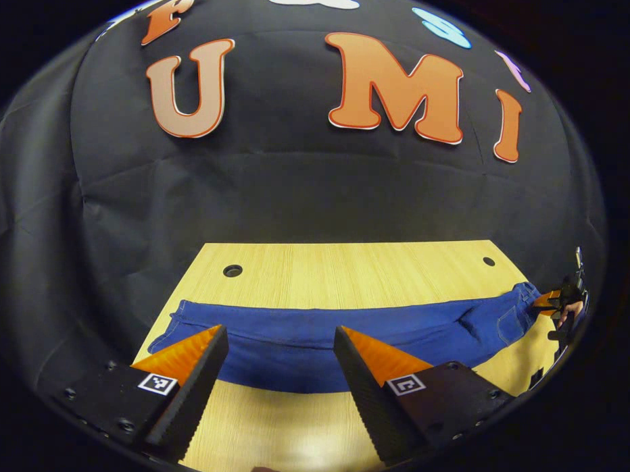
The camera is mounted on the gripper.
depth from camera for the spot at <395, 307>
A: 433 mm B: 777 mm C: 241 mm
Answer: A
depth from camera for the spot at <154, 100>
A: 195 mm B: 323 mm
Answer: B
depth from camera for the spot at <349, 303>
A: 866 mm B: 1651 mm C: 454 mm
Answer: C
